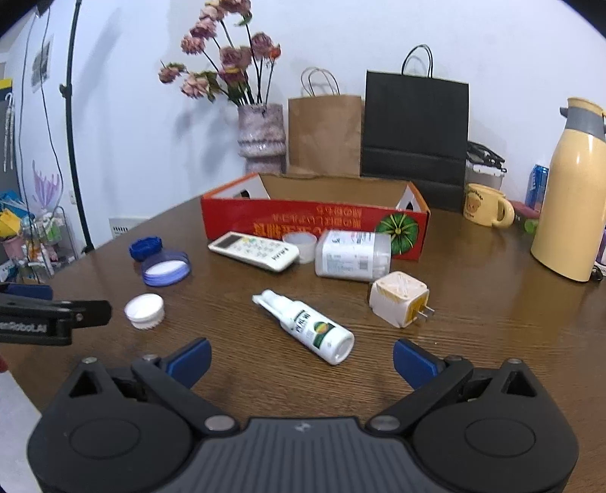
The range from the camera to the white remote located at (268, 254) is 33.2 cm.
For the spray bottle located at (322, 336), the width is 2.7 cm.
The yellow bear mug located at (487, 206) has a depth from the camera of 50.2 cm.
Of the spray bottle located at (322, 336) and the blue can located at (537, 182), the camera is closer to the spray bottle.
